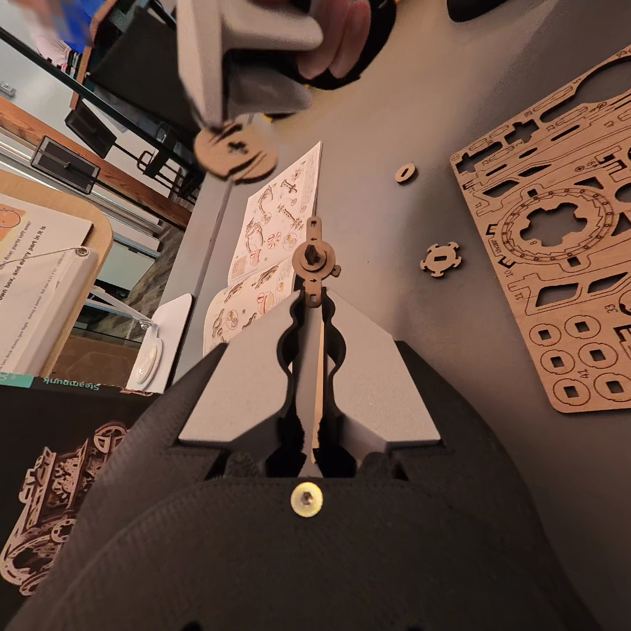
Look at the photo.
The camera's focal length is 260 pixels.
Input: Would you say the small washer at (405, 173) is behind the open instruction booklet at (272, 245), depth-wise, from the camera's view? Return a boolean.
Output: false
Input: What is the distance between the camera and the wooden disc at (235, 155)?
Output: 100 mm
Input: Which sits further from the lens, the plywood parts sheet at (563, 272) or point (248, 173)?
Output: the plywood parts sheet at (563, 272)
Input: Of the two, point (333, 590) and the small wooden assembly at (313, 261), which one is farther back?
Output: the small wooden assembly at (313, 261)
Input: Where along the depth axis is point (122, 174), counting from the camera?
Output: 2425 mm
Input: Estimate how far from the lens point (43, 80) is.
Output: 3522 mm
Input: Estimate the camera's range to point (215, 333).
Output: 286 mm
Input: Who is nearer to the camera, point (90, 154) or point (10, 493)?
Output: point (10, 493)
